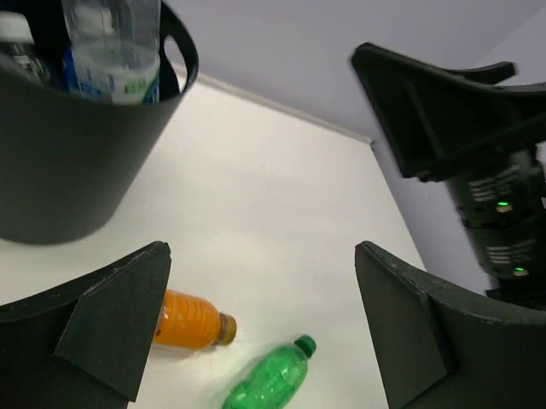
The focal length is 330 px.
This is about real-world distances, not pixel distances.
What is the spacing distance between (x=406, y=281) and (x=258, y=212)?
51.7 cm

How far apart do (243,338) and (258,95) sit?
578 millimetres

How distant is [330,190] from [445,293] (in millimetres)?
704

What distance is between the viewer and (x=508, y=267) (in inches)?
9.48

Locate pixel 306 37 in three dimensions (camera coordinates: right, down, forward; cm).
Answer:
(6.7, -36.8, 70.7)

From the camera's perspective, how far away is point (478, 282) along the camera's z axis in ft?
2.610

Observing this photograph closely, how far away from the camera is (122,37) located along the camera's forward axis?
0.865 ft

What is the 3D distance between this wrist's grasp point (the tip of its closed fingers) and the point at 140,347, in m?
0.062

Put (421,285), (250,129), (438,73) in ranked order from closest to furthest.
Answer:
1. (421,285)
2. (438,73)
3. (250,129)

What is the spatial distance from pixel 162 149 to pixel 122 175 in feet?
0.743

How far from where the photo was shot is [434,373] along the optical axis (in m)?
0.076

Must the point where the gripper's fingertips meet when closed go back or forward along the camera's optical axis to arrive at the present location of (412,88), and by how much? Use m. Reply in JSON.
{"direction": "forward", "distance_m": 0.036}

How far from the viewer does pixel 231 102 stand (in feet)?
2.394

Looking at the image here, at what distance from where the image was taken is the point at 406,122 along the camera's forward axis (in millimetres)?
195

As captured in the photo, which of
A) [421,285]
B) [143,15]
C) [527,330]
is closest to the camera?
[527,330]

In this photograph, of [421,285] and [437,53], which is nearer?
[421,285]

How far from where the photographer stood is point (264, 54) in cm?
72.1

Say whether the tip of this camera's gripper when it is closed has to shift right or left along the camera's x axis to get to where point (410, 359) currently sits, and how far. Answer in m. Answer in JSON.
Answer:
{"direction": "right", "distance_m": 0.043}

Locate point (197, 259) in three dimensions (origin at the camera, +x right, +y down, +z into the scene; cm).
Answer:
(-11.4, 7.3, 48.6)

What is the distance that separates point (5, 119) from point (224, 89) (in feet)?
1.862

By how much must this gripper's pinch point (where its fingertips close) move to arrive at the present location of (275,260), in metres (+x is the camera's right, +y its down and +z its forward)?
(0.007, 0.071, 0.422)

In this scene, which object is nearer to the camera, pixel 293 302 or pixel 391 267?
pixel 391 267

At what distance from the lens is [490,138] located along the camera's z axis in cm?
18.7

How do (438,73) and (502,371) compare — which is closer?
(502,371)

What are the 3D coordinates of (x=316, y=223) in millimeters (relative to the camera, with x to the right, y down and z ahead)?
(85, 29, 686)

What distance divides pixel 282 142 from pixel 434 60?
44.8 cm

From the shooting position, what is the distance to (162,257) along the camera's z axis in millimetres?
142
